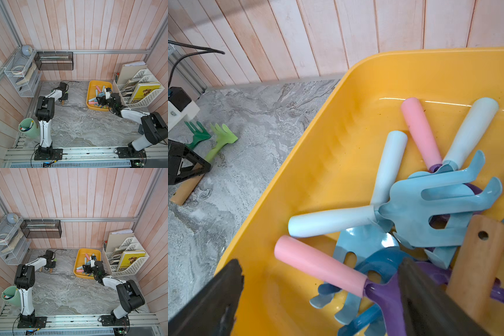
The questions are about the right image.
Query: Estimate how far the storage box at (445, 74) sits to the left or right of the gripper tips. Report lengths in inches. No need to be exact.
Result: Looks like 6 inches to the right.
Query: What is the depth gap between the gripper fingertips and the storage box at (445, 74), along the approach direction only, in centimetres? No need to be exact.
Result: 21 centimetres in the pointing direction.
